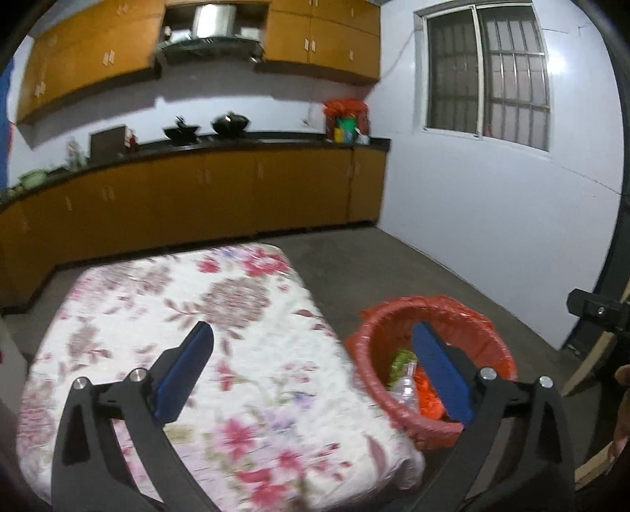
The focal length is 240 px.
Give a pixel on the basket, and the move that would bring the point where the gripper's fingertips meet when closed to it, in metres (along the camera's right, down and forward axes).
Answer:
(398, 311), offset (0.157, 0.066, 0.291)

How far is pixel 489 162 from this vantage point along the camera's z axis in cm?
114.3

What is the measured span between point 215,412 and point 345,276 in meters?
1.332

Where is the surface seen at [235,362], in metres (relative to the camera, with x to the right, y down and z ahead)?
(-0.106, 0.142, 0.291)

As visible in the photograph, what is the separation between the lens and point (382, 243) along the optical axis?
1.991 metres

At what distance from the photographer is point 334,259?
1.712 m

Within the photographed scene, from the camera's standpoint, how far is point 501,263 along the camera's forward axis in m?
1.185

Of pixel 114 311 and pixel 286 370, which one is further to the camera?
pixel 114 311

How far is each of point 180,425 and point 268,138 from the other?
2281mm

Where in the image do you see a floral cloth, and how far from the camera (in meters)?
(177, 299), 0.398 meters

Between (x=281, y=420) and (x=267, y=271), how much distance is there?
13.15 inches

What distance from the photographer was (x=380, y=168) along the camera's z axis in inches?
81.05

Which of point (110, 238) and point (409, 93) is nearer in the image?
point (110, 238)

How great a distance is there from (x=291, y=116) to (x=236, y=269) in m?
2.090

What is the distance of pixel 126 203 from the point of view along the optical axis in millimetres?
1320

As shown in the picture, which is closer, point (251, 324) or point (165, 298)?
point (251, 324)

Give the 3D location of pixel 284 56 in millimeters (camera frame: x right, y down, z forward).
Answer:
(-242, -1632, 1457)

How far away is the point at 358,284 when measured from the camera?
4.711 ft

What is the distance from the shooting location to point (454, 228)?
1.518 m
